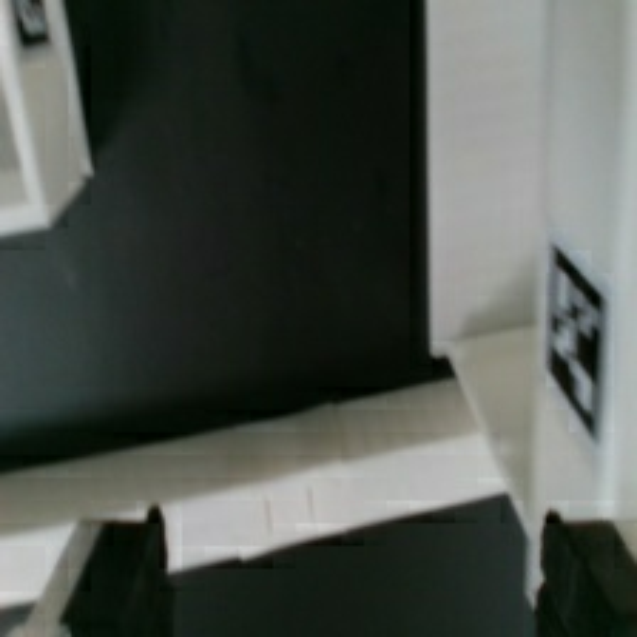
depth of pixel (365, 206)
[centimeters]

20.9 centimeters

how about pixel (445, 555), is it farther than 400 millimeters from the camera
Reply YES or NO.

NO

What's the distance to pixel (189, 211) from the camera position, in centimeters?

20.3 centimeters

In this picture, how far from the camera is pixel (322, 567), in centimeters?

25.2 centimeters

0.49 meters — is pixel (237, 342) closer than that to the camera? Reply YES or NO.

YES

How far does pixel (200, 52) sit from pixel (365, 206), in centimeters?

8.1 centimeters

